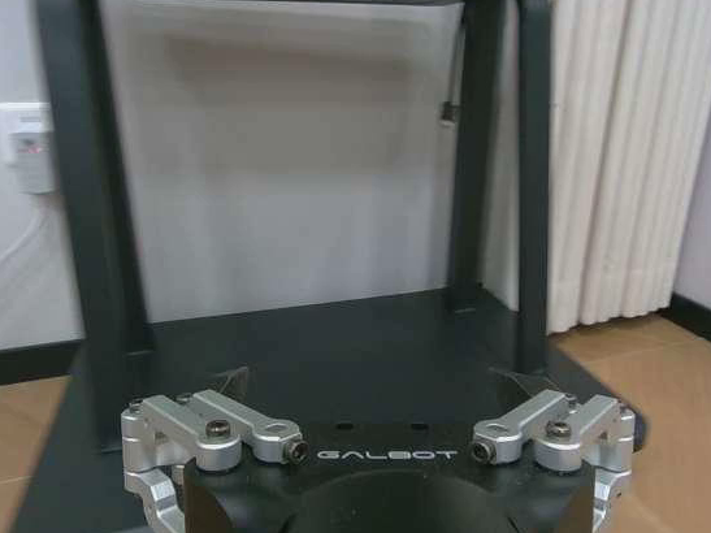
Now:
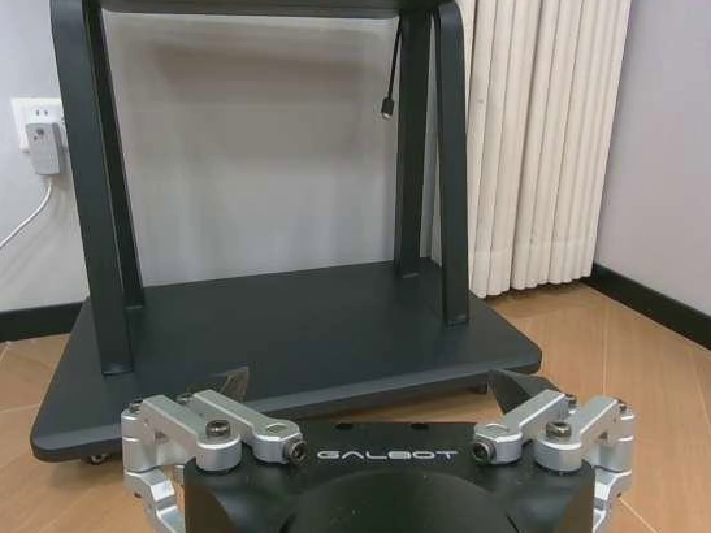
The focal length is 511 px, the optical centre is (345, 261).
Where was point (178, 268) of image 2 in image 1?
[193, 299]
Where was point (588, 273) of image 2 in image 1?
[666, 304]
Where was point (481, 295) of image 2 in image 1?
[548, 332]
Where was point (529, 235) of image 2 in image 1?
[603, 262]
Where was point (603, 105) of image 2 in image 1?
[697, 109]
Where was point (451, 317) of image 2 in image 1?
[527, 371]
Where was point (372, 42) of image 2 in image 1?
[425, 35]
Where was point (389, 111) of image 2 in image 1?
[451, 117]
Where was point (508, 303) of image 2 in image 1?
[577, 341]
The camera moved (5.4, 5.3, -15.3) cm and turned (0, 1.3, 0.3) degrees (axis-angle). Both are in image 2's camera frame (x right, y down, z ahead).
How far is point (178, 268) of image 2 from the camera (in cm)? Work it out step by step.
Same point in image 1: (193, 299)
Lens distortion: small
Corrected for the turn = (193, 299) rotated by (0, -1.3, -0.3) degrees = (180, 300)
Parallax in y = 300 - 268 = 32 px
Pixels from centre = 300 - 261 = 39 px
Depth = (focal length · move down - pixels from centre · move ahead) / parallax = (511 · 5.3 - 39 · (-15.3)) / 32 = (2708.3 - (-596.7)) / 32 = 3305 / 32 = 103.3 cm
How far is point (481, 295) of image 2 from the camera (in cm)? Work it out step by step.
Same point in image 1: (548, 332)
Lens distortion: small
Corrected for the turn = (548, 332) rotated by (0, -1.3, -0.3) degrees = (535, 330)
Parallax in x = 535 - 481 = 54 px
Pixels from centre = 535 - 345 = 190 px
Depth = (focal length · move right - pixels from centre · move ahead) / parallax = (511 · 5.4 - 190 · (-15.3)) / 54 = (2759.4 - (-2907)) / 54 = 5666.4 / 54 = 104.9 cm
